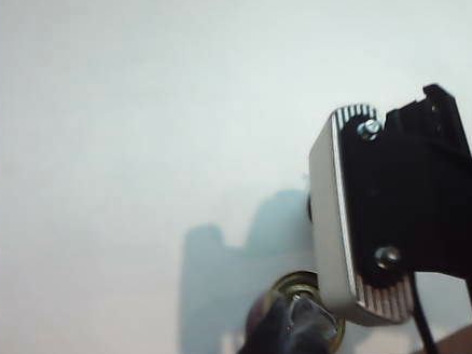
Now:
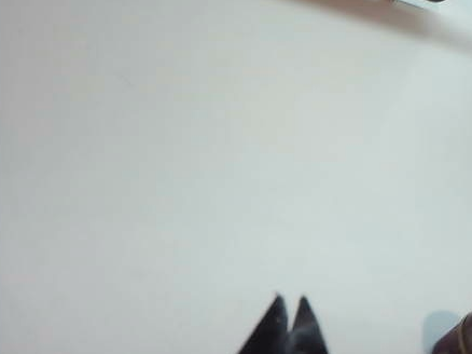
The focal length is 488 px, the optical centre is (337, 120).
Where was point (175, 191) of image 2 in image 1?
[23, 77]
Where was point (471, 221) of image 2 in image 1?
[350, 59]
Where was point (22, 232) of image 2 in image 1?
out of view
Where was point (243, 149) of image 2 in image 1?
[95, 18]
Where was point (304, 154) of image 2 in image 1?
[168, 14]
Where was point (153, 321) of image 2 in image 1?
[25, 209]
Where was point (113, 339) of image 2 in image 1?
out of view
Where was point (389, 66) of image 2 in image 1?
out of view
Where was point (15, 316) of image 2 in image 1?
out of view
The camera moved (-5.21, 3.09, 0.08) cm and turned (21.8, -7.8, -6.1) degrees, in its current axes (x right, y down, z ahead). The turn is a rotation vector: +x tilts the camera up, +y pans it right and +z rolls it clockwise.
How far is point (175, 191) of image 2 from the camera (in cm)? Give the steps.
In image 1: (23, 77)
Lens distortion: small
Corrected for the turn = (23, 77) rotated by (-21.8, 7.8, 6.1) degrees = (100, 234)
Shift in x = 100 - 175 = -75 px
Pixels from centre = 100 - 337 = -237 px
Depth = (focal length * move right - pixels from centre * move ahead) / shift = (488 * (-5.21) - (-237) * 0.08) / (-75) = (-2542.48 - (-18.96)) / (-75) = -2523.52 / (-75) = 33.6 cm
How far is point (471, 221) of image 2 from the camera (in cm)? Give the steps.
In image 1: (350, 59)
Lens distortion: small
Corrected for the turn = (350, 59) rotated by (-21.8, 7.8, 6.1) degrees = (416, 254)
Shift in x = 416 - 471 = -55 px
Pixels from centre = 416 - 337 = 79 px
Depth = (focal length * move right - pixels from centre * move ahead) / shift = (488 * (-5.21) - 79 * 0.08) / (-55) = (-2542.48 - 6.32) / (-55) = -2548.8 / (-55) = 46.3 cm
